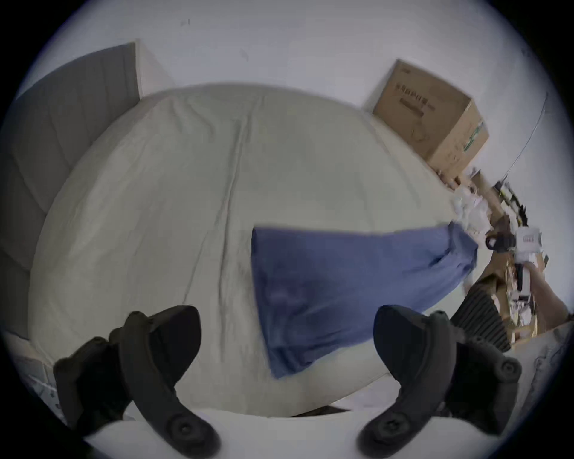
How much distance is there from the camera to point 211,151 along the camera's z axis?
301 mm

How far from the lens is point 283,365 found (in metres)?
0.14

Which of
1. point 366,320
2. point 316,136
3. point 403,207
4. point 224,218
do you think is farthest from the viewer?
point 316,136

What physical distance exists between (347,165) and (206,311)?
0.41 meters

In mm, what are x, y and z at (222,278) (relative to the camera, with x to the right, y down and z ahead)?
(-77, 57, 188)

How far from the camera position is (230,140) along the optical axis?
332mm

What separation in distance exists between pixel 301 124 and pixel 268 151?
0.22 meters

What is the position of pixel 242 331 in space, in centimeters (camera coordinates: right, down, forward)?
(-4.9, 11.2, 16.2)

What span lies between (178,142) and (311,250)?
0.37m

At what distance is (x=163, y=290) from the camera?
16.0 cm

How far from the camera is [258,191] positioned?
0.27 m

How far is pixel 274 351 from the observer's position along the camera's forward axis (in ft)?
0.50

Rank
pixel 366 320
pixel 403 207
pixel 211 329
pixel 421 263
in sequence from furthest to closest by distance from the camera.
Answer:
pixel 403 207, pixel 421 263, pixel 366 320, pixel 211 329

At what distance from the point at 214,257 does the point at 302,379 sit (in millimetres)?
181

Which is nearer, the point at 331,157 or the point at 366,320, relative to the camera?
the point at 366,320

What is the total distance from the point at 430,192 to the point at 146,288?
31.77 inches

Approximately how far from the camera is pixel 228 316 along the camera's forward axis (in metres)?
0.17

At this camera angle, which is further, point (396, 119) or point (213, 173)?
point (396, 119)

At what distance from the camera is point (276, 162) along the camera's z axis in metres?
0.32

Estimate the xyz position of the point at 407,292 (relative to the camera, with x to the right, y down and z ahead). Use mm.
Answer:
(200, 104, 225)

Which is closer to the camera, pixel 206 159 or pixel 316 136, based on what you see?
pixel 206 159

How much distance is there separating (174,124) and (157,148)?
0.13m

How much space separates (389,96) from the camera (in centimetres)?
76.8
